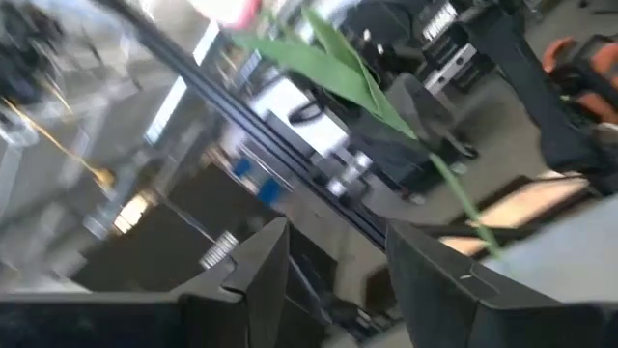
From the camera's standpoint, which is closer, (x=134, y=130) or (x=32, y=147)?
(x=32, y=147)

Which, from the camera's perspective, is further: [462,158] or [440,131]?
[462,158]

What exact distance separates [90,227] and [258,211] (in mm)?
1816

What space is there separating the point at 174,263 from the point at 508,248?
2.065m

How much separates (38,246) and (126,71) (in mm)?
1908

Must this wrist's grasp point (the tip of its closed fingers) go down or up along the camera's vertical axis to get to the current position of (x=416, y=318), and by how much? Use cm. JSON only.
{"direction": "down", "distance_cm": 1.9}

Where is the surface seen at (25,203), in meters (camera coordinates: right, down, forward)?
(-2.676, 0.253, 2.905)

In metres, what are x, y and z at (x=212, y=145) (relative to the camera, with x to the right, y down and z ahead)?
(-1.273, -0.406, 4.085)

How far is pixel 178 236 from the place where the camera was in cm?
227.8

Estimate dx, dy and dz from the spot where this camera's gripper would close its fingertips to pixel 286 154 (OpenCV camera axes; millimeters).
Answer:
(-56, -61, 489)

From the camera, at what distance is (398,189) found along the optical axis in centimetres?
301.4

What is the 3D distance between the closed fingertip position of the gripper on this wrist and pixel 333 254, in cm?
339.8

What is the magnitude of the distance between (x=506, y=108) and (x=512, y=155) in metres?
0.689

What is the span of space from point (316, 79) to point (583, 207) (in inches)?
24.08

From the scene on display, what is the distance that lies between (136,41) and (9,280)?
345.2cm

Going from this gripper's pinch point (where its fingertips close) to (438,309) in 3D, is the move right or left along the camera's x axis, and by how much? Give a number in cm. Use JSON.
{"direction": "right", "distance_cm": 1.9}

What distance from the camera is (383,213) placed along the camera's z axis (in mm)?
3116

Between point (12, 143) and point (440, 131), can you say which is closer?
point (440, 131)

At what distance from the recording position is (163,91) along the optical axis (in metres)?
3.383

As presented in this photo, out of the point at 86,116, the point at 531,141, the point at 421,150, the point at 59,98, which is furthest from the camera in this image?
the point at 86,116

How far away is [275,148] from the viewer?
596 mm

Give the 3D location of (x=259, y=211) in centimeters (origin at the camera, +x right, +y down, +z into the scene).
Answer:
(-49.8, 33.9, 305.8)

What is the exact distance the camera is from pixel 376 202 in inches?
132.56

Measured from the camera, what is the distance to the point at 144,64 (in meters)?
2.992

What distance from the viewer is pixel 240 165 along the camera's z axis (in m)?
4.046

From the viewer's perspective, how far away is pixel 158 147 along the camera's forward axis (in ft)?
11.982

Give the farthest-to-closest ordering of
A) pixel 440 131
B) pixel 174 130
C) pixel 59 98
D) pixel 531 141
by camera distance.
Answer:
pixel 174 130
pixel 59 98
pixel 531 141
pixel 440 131
